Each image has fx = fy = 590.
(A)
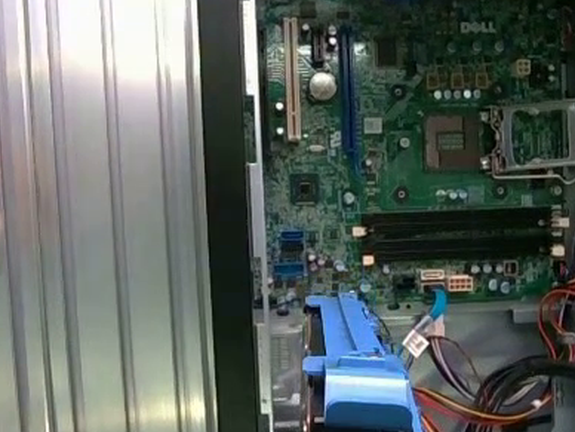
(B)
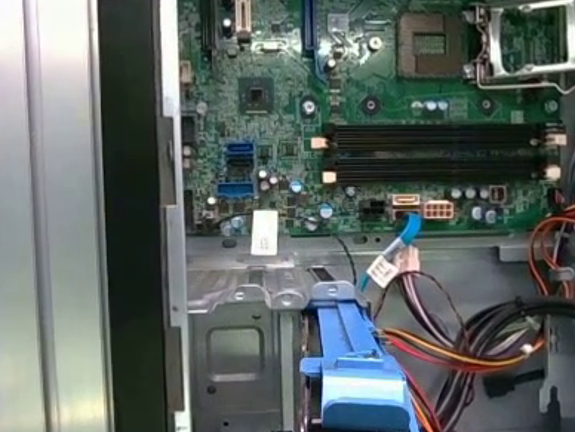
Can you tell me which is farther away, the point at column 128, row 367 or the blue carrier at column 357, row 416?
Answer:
point at column 128, row 367
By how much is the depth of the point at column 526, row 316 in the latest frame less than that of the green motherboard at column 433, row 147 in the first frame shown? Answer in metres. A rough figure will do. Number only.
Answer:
0.09
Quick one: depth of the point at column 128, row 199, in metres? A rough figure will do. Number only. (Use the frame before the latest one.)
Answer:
0.44
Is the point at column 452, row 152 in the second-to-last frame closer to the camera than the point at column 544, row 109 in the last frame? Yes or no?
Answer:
no
